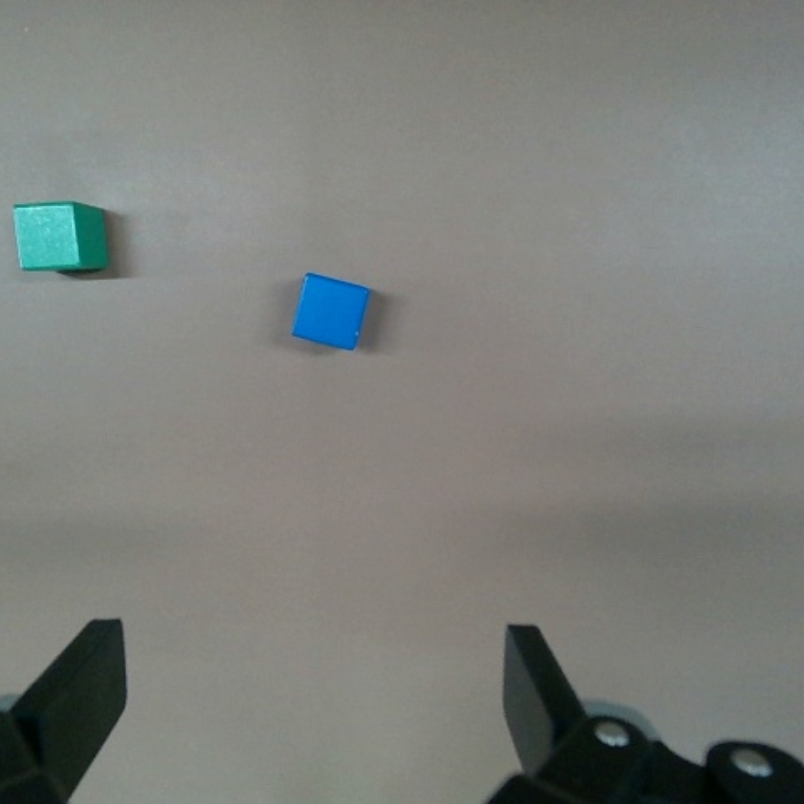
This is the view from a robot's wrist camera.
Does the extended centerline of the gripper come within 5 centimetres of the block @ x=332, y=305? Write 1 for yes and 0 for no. 0
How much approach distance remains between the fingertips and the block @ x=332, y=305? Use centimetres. 33 centimetres.
